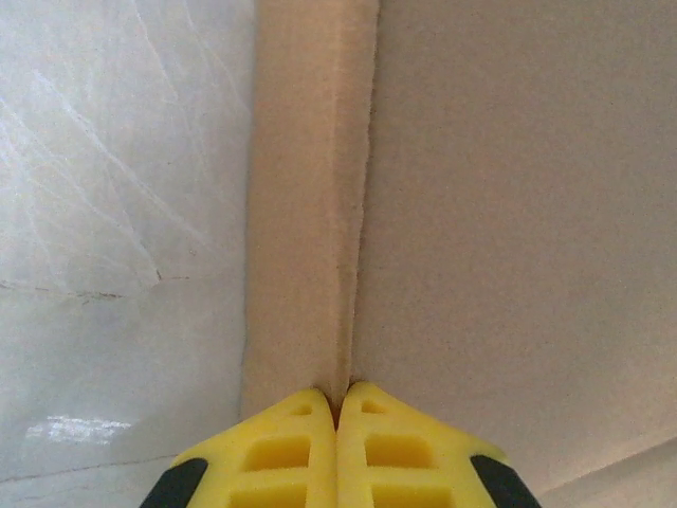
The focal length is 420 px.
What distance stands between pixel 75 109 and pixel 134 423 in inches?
3.32

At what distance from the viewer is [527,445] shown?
19.3 cm

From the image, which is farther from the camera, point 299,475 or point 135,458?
point 135,458

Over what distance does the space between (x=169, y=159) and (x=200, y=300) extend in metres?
0.04

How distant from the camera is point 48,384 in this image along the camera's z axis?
10.4 cm

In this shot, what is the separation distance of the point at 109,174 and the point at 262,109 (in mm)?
43

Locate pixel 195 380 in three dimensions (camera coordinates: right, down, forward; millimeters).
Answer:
(-41, 37, 123)

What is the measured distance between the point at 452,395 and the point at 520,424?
0.05 meters

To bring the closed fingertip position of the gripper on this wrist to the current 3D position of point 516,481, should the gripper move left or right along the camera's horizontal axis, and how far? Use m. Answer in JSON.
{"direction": "right", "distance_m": 0.025}

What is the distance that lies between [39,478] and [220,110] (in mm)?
108

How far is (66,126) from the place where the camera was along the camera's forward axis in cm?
9.7

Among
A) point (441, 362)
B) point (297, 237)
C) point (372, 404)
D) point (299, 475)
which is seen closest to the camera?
point (299, 475)

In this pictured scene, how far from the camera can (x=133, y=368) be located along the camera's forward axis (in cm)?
11.4

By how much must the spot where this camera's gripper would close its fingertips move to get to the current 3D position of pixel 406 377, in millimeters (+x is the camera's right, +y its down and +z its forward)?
(25, 6, 49)

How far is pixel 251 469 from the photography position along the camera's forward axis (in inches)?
2.65

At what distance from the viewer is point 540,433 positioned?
0.20 meters

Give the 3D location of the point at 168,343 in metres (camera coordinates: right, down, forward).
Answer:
(-0.046, 0.025, 0.117)

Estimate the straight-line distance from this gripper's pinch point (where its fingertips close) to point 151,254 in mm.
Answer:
63

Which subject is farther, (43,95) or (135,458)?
(135,458)

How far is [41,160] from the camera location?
9.6 centimetres

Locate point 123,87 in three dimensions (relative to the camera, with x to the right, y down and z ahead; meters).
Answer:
(-0.051, -0.041, 0.101)

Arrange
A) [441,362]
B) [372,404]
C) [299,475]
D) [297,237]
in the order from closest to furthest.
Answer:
[299,475] < [372,404] < [297,237] < [441,362]

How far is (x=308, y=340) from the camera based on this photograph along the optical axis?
0.331 feet

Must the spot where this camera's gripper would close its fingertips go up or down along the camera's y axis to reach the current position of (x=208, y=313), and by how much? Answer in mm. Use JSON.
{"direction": "up", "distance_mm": 18}

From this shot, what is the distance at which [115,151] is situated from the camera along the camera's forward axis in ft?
0.34

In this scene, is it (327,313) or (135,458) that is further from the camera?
(135,458)

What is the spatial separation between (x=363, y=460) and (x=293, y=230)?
0.06 meters
